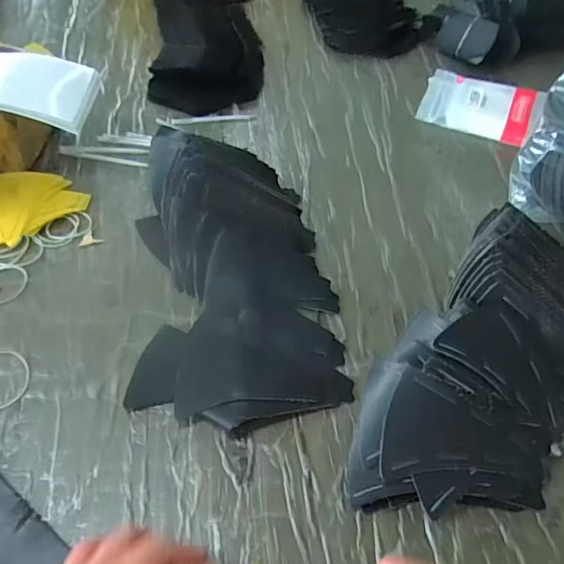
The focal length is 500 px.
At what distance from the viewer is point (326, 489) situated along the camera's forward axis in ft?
1.266

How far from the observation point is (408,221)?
560 millimetres

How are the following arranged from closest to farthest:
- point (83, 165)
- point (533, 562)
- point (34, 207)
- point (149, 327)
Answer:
point (533, 562)
point (149, 327)
point (34, 207)
point (83, 165)

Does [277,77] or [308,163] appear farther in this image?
[277,77]

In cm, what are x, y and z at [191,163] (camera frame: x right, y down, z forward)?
(-9.3, -12.1, 50.8)

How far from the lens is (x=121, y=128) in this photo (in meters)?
0.627

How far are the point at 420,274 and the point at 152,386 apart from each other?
28.9cm

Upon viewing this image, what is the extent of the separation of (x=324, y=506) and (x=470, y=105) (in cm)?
54.0

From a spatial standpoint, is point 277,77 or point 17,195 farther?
point 277,77

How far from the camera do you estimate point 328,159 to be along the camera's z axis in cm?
61.3

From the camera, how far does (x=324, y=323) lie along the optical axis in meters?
0.478

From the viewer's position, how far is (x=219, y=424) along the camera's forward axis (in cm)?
41.0

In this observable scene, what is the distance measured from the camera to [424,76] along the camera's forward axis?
2.361ft

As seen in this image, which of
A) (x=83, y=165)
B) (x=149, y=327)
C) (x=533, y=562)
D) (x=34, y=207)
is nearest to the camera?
(x=533, y=562)

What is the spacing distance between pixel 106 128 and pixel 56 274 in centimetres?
22.6

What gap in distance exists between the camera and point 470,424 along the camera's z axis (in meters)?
0.372

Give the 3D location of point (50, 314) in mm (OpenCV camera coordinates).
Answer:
(-218, 31, 467)

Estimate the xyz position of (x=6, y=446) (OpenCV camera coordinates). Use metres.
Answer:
(-0.217, 0.130, 0.391)

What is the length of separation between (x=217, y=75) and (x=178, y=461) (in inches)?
19.17

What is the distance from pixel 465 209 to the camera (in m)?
0.572

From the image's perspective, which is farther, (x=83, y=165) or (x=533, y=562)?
(x=83, y=165)

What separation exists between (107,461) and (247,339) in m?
0.152

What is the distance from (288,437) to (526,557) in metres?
0.194
